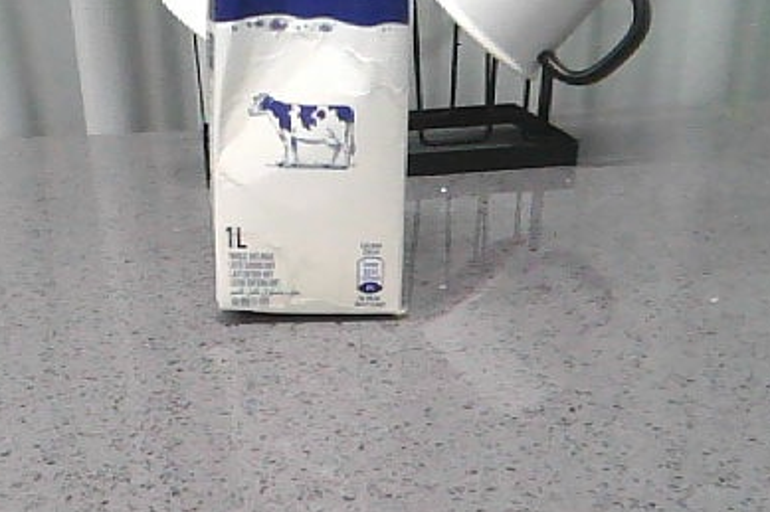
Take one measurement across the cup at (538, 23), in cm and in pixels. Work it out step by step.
Real size: about 10.2 cm
Edge pixels: (458, 23), (650, 23)
Size in the image = 650 - 458 = 192 px
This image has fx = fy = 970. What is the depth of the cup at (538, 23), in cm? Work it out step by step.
Depth = focal length * real size / size in the image = 970 * 10.2 / 192 = 51.5 cm
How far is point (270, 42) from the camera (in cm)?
34.5
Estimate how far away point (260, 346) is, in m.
0.37
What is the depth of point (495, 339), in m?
0.37
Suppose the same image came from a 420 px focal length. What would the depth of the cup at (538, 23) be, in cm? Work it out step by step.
Depth = focal length * real size / size in the image = 420 * 10.2 / 192 = 22.3 cm
